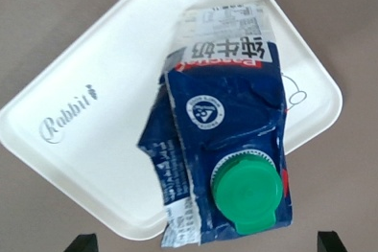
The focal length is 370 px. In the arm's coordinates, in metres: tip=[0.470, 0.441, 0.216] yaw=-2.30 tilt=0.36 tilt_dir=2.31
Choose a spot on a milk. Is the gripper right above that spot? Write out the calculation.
Milk: pixel (225, 131)
Where the gripper would land: (208, 230)
Offset right in the image ≈ 0.007 m
Offset up in the image ≈ 0.044 m
Image right, in the arm's axes = (cos(yaw), sin(yaw)) = (cos(-2.30), sin(-2.30)) = (-0.666, -0.746)
Image up, in the arm's axes = (-sin(yaw), cos(yaw)) = (0.746, -0.666)
Move = offset right * image right + offset up * image up = 0.007 * (-0.666, -0.746) + 0.044 * (0.746, -0.666) = (0.028, -0.035) m
Target = tip + move = (0.470, 0.441) + (0.028, -0.035) = (0.498, 0.406) m
Length of the move = sqrt(0.028^2 + (-0.035)^2) = 0.045 m
Lined up (within 0.02 m)? 0.045 >= 0.02, so no
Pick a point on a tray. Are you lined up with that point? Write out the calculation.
Tray: pixel (96, 141)
Where the gripper would land: (208, 230)
Offset right in the image ≈ -0.138 m
Offset up in the image ≈ -0.083 m (measured in the arm's xy plane; from this camera angle, the point appears above the landing spot)
Image right, in the arm's axes = (cos(yaw), sin(yaw)) = (cos(-2.30), sin(-2.30)) = (-0.666, -0.746)
Image up, in the arm's axes = (-sin(yaw), cos(yaw)) = (0.746, -0.666)
Move = offset right * image right + offset up * image up = -0.138 * (-0.666, -0.746) + (-0.083) * (0.746, -0.666) = (0.030, 0.158) m
Target = tip + move = (0.470, 0.441) + (0.030, 0.158) = (0.500, 0.599) m
Length of the move = sqrt(0.030^2 + 0.158^2) = 0.161 m
Lined up (within 0.02 m)? 0.161 >= 0.02, so no
